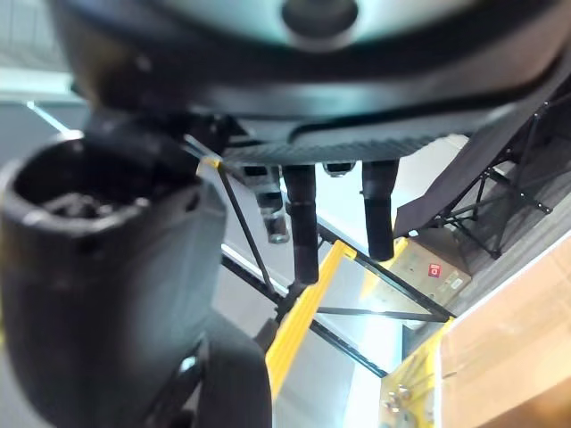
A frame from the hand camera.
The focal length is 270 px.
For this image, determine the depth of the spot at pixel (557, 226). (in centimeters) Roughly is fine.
118 centimeters

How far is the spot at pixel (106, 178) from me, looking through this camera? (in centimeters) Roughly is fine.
5 centimeters

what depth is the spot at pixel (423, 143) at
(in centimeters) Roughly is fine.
7 centimeters

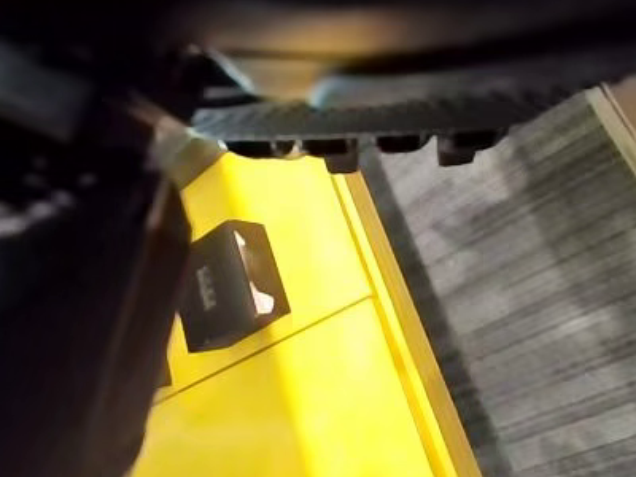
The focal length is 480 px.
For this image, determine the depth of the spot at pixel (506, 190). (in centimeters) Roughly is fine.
61 centimeters

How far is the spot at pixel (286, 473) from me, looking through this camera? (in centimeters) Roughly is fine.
48 centimeters

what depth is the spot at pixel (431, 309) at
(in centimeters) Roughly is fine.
65 centimeters

